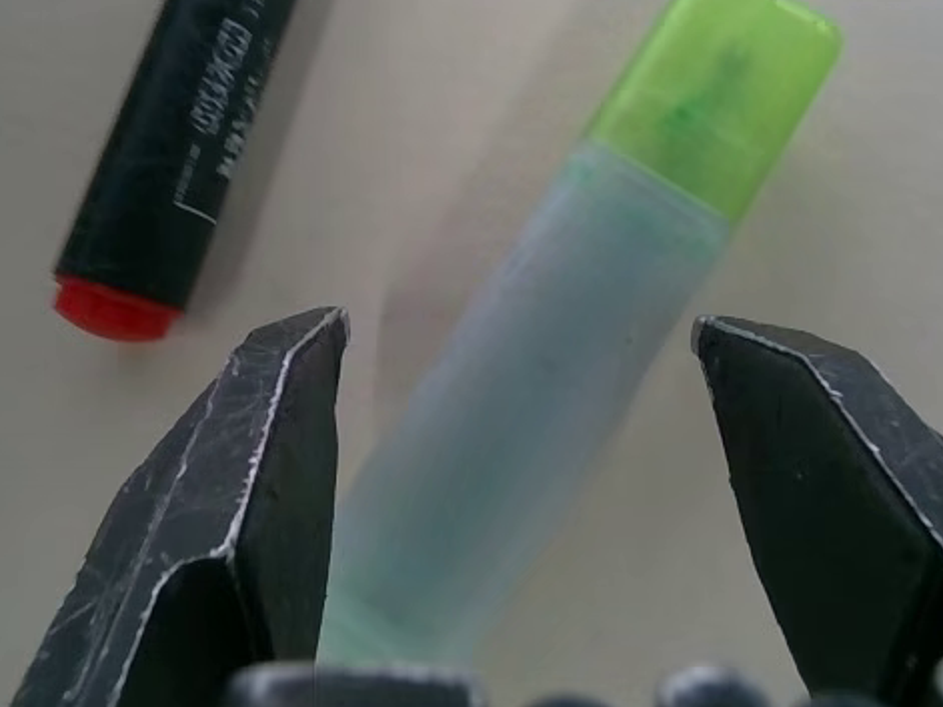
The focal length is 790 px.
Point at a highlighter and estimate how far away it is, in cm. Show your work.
Position in the image: (583, 311)
Opposite edges: (487, 284), (639, 383)
Size in the image = √((639 − 487)² + (383 − 284)²) = 181 px
Real size ≈ 2.6 cm
Distance = focal length × real size / size in the image = 790 × 2.6 / 181 = 11.3 cm
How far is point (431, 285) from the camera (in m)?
0.126
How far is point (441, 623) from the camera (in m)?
0.108
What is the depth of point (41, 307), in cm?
12.2
